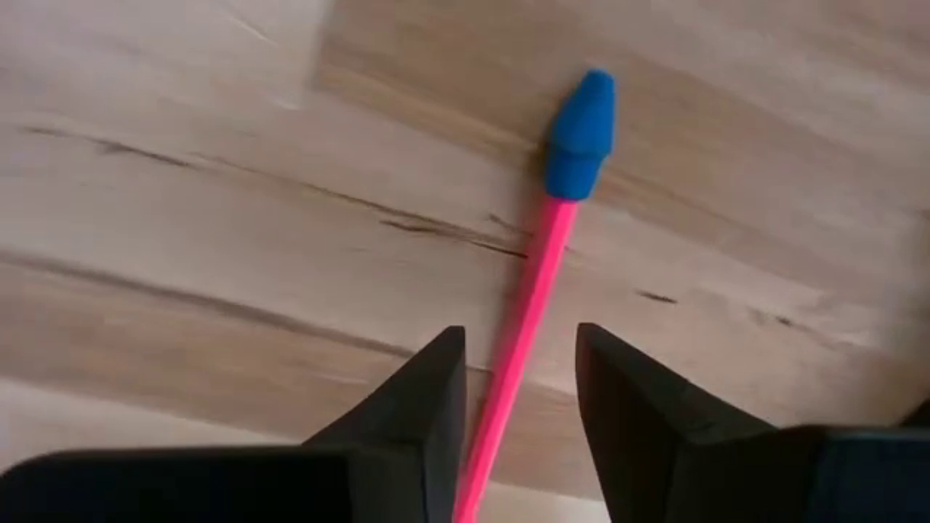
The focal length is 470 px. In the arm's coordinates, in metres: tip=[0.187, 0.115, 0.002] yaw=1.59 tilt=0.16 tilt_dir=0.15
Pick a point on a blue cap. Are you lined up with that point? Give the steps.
Blue cap: pixel (583, 128)
Spot straight below the gripper: (514, 307)
Gap right in the image: about 0.013 m
Gap up in the image: about 0.046 m
Image right, in the arm's axes = (cos(yaw), sin(yaw)) = (cos(1.59), sin(1.59)) = (-0.019, 1.000)
Image up, in the arm's axes = (-sin(yaw), cos(yaw)) = (-1.000, -0.019)
Move = gap right * image right + gap up * image up = 0.013 * (-0.019, 1.000) + 0.046 * (-1.000, -0.019) = (-0.046, 0.012) m
New position = tip + move = (0.187, 0.115) + (-0.046, 0.012) = (0.141, 0.127) m
Distance to move = sqrt((-0.046)^2 + 0.012^2) = 0.048 m
Lined up (within 0.02 m)? 0.048 >= 0.02, so no
